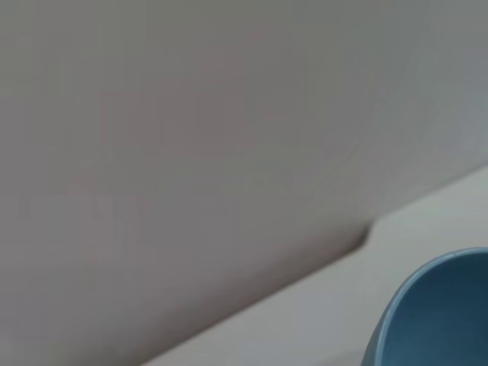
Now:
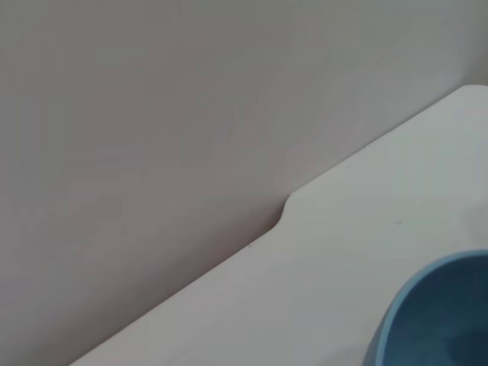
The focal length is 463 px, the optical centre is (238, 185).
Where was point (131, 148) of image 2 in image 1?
[238, 154]
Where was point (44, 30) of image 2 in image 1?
[187, 38]
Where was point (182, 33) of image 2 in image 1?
[300, 50]
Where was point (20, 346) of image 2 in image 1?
[114, 329]
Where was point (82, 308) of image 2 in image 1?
[172, 301]
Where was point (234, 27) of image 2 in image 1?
[346, 47]
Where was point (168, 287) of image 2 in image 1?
[246, 291]
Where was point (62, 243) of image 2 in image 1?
[166, 237]
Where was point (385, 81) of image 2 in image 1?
[476, 111]
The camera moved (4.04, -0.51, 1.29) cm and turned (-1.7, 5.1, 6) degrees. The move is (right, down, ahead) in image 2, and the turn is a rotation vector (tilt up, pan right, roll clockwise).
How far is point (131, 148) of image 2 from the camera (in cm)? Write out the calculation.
In image 1: (238, 154)
Lens distortion: small
Without the rotation = (238, 154) rotated by (1.7, -5.1, -6) degrees = (193, 142)
Parallax in x = 193 - 131 = 62 px
Pixels from centre = 193 - 238 = -45 px
Depth = (focal length × move right - pixels from centre × move ahead) / parallax = (463 × 4.04 - (-45) × 1.29) / 62 = (1870.52 - (-58.05)) / 62 = 1928.57 / 62 = 31.1 cm
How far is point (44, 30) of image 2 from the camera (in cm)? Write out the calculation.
In image 1: (187, 38)
Lens distortion: small
Without the rotation = (187, 38) rotated by (1.7, -5.1, -6) degrees = (128, 29)
Parallax in x = 128 - 44 = 84 px
Pixels from centre = 128 - 238 = -110 px
Depth = (focal length × move right - pixels from centre × move ahead) / parallax = (463 × 4.04 - (-110) × 1.29) / 84 = (1870.52 - (-141.9)) / 84 = 2012.42 / 84 = 24.0 cm
